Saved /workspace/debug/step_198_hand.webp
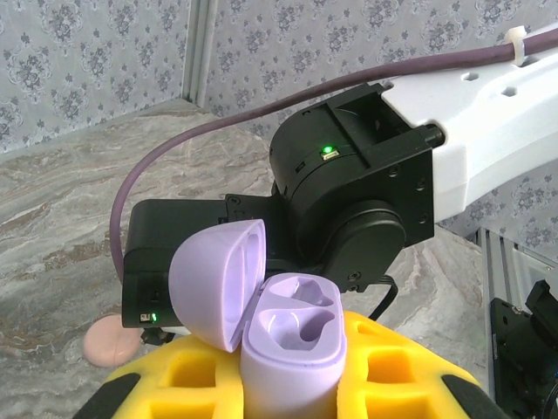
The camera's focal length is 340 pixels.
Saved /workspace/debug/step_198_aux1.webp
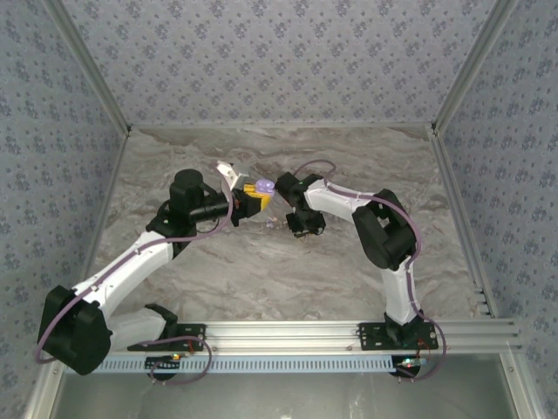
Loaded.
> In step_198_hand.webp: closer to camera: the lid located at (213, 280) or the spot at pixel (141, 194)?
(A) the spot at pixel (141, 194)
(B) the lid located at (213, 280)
(B) the lid located at (213, 280)
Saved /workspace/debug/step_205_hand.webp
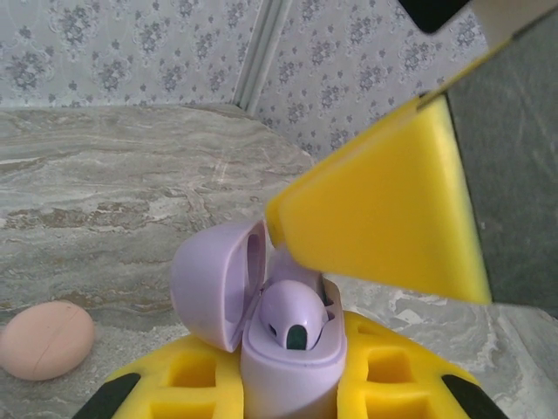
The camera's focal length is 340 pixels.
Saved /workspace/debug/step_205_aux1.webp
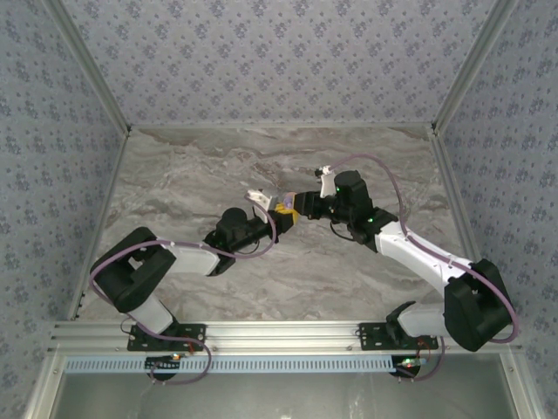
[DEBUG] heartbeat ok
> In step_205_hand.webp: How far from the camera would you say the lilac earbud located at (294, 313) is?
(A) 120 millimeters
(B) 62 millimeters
(B) 62 millimeters
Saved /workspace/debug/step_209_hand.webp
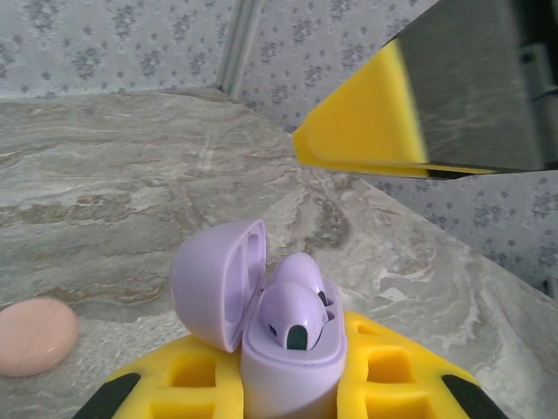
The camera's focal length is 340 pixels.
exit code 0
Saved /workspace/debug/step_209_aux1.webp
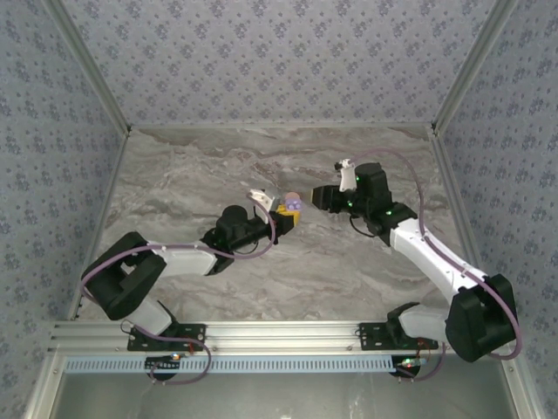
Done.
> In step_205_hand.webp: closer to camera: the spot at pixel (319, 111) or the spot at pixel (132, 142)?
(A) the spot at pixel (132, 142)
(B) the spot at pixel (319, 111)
(A) the spot at pixel (132, 142)
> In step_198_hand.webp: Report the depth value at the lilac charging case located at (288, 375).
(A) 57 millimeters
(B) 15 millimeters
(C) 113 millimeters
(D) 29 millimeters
(A) 57 millimeters
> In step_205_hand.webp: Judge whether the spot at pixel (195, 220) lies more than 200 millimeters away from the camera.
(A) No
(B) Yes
(B) Yes
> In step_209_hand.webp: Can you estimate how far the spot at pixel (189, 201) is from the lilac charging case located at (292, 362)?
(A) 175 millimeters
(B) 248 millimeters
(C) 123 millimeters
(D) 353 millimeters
(D) 353 millimeters
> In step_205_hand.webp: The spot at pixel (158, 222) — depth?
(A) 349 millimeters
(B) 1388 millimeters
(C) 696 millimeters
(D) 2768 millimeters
(A) 349 millimeters
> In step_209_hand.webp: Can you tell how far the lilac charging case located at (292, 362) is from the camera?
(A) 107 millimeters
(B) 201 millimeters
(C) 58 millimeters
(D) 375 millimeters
(C) 58 millimeters
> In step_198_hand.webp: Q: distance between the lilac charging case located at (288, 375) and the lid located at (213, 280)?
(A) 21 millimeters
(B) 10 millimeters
(A) 21 millimeters
